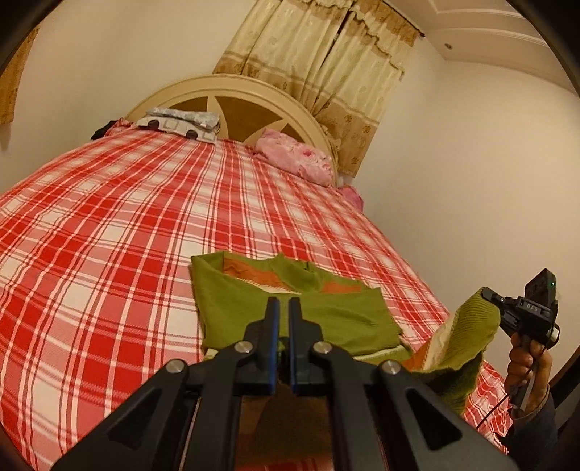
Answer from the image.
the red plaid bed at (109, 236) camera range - 32.0 centimetres
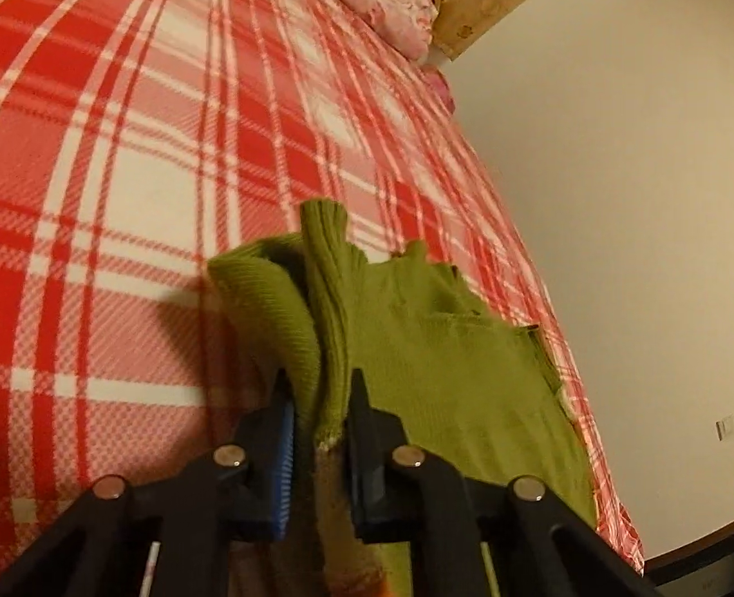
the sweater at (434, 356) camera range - 22.6 centimetres
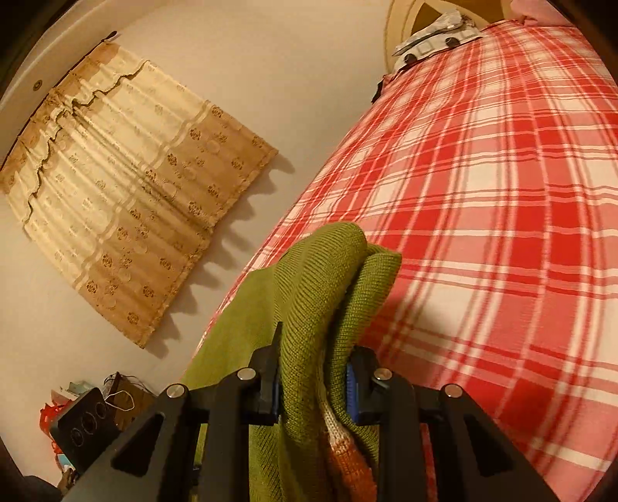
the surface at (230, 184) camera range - 130.0 centimetres
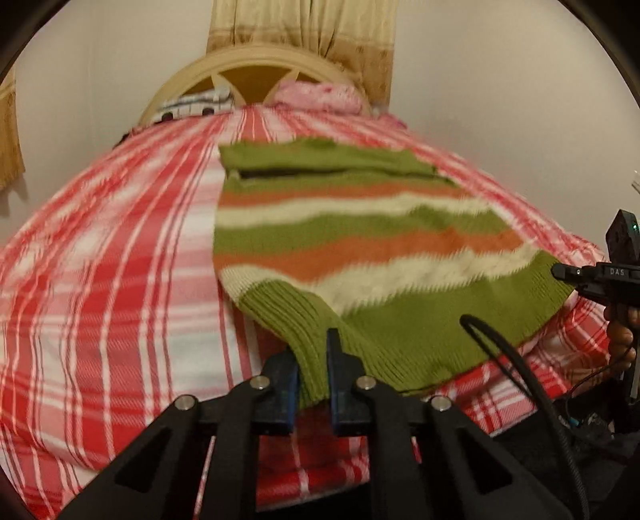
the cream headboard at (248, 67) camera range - 128.5 centimetres
